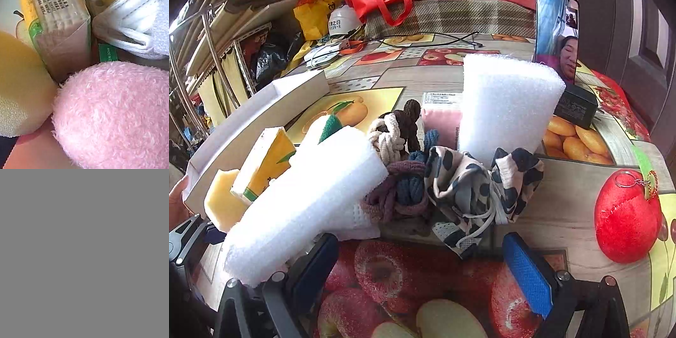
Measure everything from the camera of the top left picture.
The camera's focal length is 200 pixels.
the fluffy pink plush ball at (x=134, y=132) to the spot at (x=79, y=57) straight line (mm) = 49
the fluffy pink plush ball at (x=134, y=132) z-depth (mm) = 66
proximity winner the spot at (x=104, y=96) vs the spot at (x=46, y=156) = spot at (x=104, y=96)
